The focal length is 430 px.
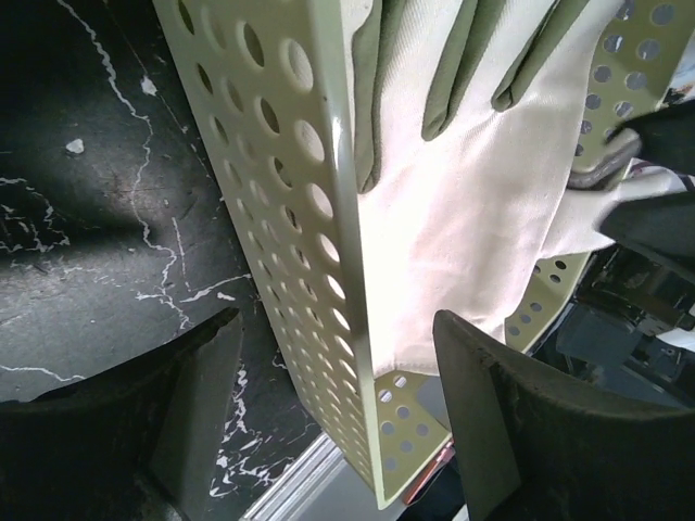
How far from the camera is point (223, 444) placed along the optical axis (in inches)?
9.92

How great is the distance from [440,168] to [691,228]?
3.60 inches

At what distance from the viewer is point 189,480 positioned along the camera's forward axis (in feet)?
0.33

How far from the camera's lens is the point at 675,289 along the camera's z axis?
1.191 ft

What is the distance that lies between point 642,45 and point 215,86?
22.2 cm

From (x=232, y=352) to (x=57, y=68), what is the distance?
0.09 meters

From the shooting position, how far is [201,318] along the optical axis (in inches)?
7.34

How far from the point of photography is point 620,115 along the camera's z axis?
23.2cm

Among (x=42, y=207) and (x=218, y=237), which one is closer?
(x=42, y=207)

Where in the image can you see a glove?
(456, 206)

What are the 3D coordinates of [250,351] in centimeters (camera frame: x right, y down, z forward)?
(-4.6, 4.5, 22.3)

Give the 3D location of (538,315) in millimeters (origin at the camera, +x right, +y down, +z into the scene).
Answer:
(150, 39, 320)

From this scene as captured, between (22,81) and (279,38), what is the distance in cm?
7.4

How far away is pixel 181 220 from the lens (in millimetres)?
155

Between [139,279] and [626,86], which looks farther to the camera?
[626,86]

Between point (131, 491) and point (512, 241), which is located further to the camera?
point (512, 241)

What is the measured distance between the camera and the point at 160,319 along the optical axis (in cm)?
17.1

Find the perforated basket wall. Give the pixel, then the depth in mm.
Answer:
(272, 163), 106 mm

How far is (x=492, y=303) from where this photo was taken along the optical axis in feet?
0.77
